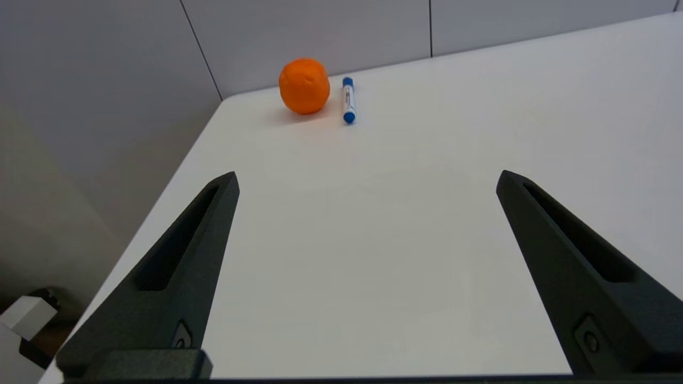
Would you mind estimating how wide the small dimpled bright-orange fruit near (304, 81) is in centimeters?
approx. 7.1 cm

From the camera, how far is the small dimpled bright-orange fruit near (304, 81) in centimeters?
approx. 47.6 cm

